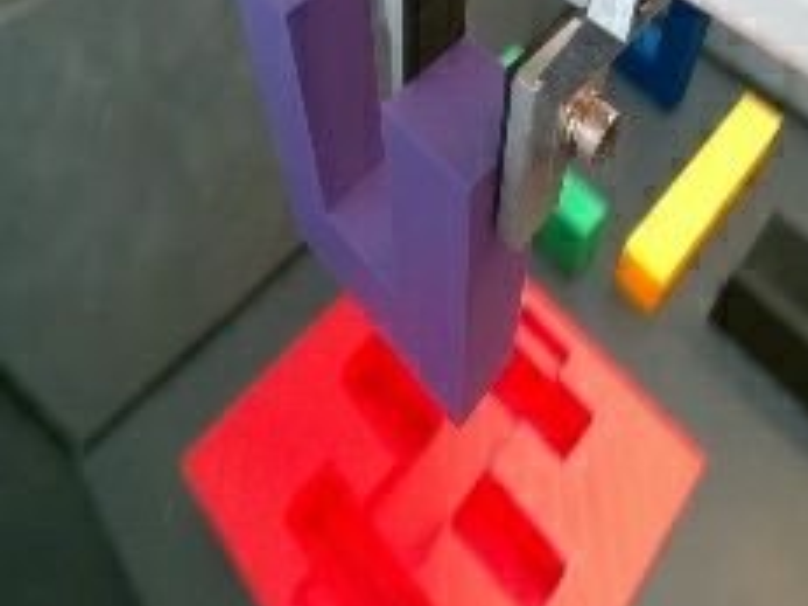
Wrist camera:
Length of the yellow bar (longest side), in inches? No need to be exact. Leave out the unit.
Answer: 8
